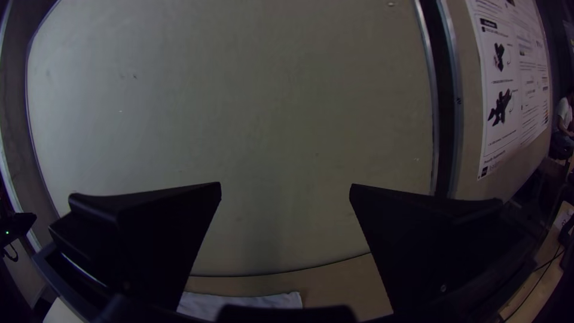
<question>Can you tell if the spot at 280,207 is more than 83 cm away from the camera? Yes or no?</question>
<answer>No.</answer>
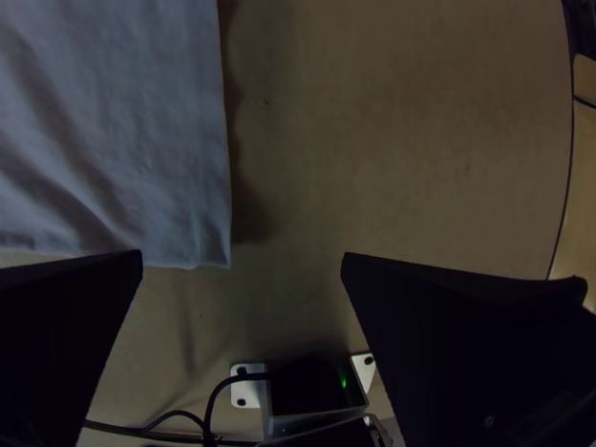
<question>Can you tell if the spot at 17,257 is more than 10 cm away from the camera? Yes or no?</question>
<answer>Yes.</answer>
